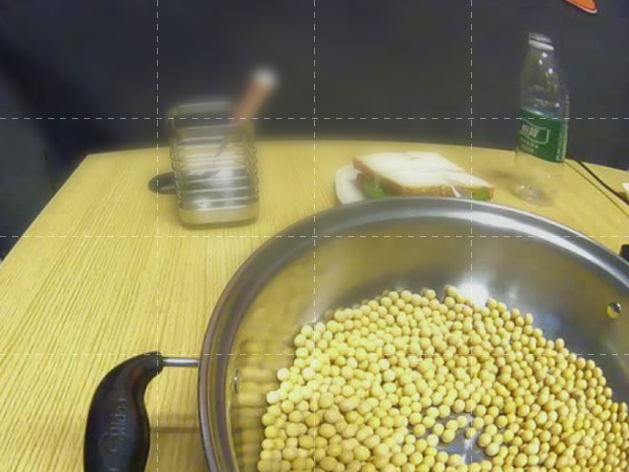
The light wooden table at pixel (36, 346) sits 20 centimetres from the camera.
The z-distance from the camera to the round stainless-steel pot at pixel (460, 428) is 19 centimetres.
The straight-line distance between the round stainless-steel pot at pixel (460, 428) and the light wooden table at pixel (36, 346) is 24 centimetres.
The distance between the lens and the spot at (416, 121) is 63 centimetres.
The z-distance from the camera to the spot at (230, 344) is 15 centimetres.
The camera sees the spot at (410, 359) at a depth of 22 centimetres.
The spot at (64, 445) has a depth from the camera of 15 centimetres.
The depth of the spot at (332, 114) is 61 centimetres.
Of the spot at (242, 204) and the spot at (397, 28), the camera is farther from the spot at (397, 28).
